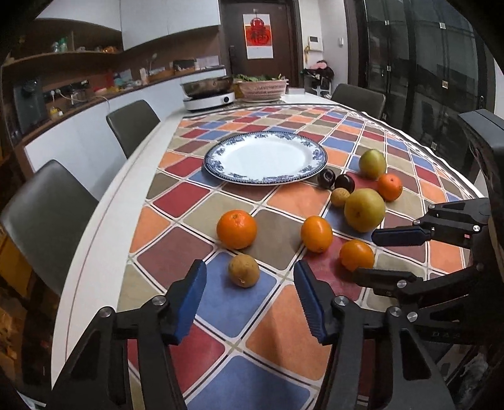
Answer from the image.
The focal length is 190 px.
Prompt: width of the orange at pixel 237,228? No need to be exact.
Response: I'd say 4 cm.

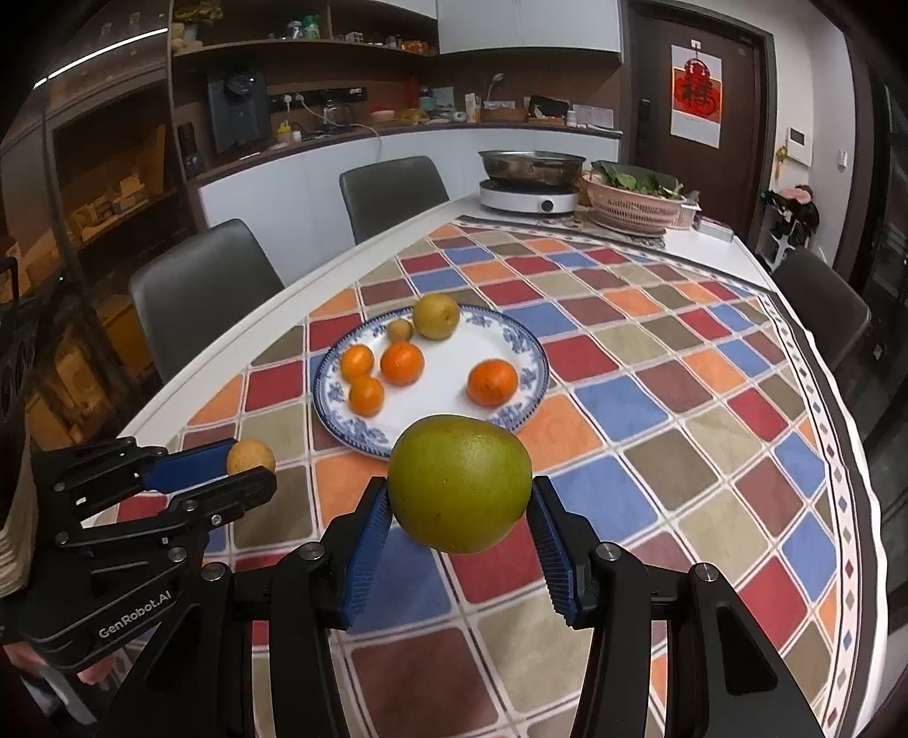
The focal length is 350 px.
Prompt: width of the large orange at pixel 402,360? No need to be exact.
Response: I'd say 4 cm.

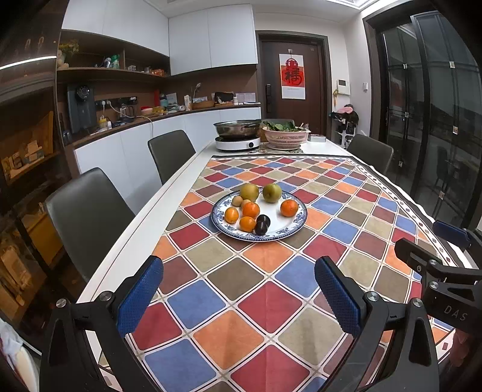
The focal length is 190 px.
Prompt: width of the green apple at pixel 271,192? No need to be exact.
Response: I'd say 5 cm.

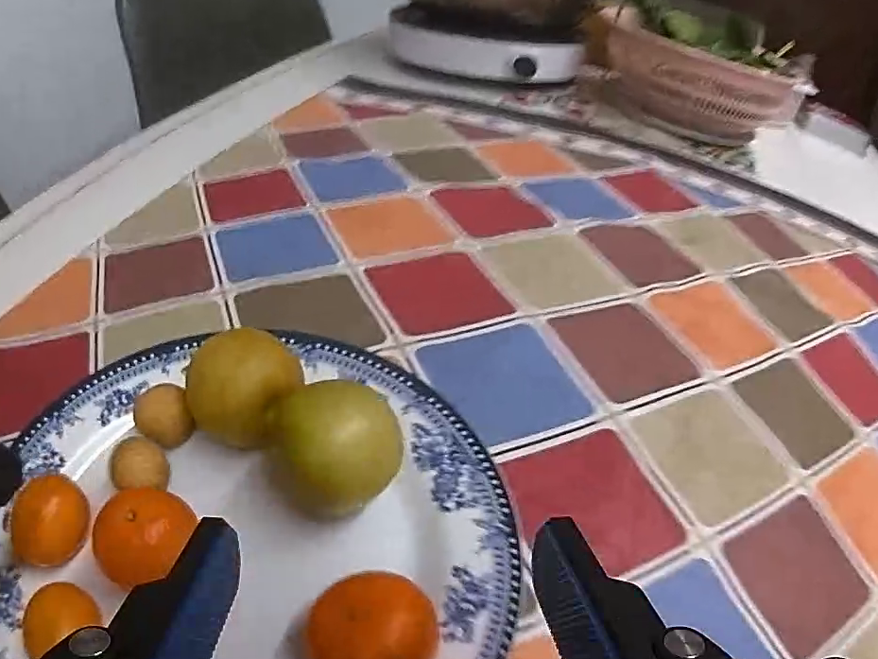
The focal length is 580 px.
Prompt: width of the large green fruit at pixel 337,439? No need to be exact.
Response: I'd say 5 cm.

